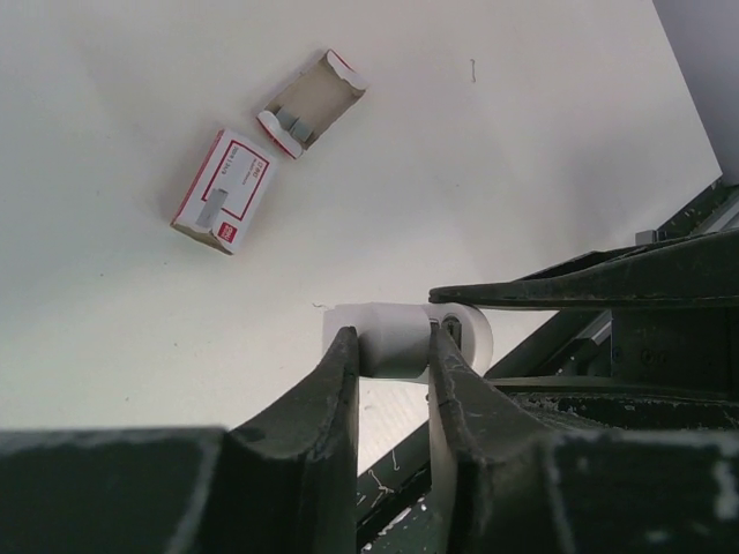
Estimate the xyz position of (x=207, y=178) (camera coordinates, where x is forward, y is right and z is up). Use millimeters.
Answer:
(297, -94, 57)

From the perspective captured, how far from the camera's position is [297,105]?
341 mm

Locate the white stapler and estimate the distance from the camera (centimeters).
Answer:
(400, 330), 13.7 centimeters

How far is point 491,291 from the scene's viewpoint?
0.527ft

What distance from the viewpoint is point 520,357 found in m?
0.40

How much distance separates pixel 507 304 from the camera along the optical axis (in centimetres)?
16.0

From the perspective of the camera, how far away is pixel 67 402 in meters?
0.27

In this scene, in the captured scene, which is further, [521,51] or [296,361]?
[521,51]

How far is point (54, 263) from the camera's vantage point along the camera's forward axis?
27.4 centimetres

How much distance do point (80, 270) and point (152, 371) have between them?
67 millimetres

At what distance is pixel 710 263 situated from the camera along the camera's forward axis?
127 millimetres

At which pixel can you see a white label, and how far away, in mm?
(221, 195), 298 mm

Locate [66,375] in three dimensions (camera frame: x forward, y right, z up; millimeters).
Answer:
(270, -158, -52)

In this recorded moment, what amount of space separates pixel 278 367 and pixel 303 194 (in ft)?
0.38

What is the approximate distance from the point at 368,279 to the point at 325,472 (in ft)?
0.90

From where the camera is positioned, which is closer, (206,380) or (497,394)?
(497,394)

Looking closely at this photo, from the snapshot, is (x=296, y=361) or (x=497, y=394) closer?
(x=497, y=394)

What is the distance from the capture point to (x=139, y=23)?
1.007 feet

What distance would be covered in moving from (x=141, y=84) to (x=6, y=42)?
6.5 centimetres
